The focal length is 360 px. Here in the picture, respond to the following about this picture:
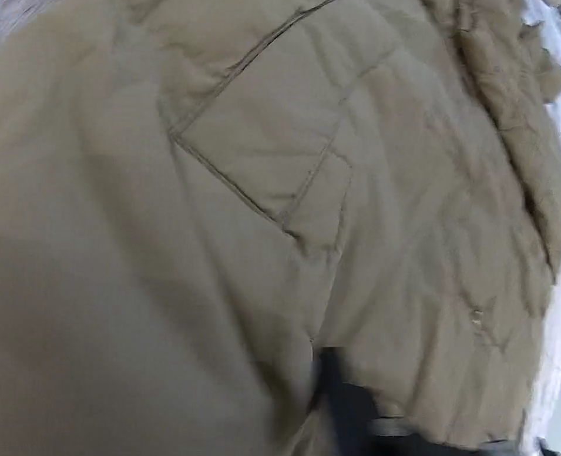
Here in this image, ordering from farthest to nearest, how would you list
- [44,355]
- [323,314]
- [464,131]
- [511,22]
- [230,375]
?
[511,22], [464,131], [323,314], [230,375], [44,355]

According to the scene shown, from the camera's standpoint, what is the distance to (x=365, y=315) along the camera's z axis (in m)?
0.127

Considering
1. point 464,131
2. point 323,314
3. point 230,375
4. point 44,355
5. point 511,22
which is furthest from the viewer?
point 511,22

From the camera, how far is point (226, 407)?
89 millimetres

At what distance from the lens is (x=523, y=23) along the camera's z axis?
0.320m

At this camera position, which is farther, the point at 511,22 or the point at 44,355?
the point at 511,22

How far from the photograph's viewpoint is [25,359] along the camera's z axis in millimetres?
62

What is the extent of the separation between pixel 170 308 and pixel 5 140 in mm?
58

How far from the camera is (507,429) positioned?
24.4 centimetres

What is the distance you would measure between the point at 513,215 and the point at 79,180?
318 mm

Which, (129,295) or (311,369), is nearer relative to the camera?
(129,295)

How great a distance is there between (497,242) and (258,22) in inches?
8.05

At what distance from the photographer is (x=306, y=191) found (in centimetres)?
11.3

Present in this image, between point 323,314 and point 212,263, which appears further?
point 323,314

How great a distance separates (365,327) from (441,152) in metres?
0.101

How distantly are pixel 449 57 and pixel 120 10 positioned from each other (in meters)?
0.213

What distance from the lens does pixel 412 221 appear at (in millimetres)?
149

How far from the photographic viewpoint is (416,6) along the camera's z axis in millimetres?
187

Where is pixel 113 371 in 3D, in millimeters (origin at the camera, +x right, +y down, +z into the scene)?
(-39, 33, 73)

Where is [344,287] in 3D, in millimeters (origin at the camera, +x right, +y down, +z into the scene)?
(22, 20, 122)

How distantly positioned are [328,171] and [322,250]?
1.02 inches

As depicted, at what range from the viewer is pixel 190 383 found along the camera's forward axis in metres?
0.084

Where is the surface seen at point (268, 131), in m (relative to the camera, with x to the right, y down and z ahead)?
(-0.004, -0.028, 0.104)
